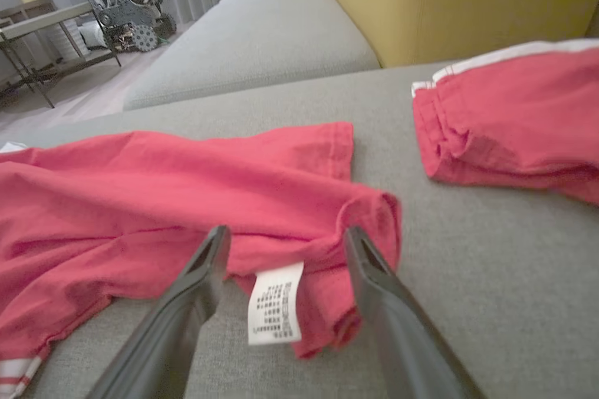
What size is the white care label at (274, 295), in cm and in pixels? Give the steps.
True span ≈ 2.9 cm
Edges: (273, 343), (276, 269)
Span in the image = √((276 − 273)² + (343 − 269)²) = 74 px
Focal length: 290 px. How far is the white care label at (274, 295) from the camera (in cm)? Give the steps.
Distance = focal length × true span / span in the image = 290 × 2.9 / 74 = 11.4 cm
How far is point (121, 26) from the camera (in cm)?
252.4
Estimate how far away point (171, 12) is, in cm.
314.3
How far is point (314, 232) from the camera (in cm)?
13.6
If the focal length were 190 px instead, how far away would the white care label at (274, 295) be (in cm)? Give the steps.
Distance = focal length × true span / span in the image = 190 × 2.9 / 74 = 7.4 cm
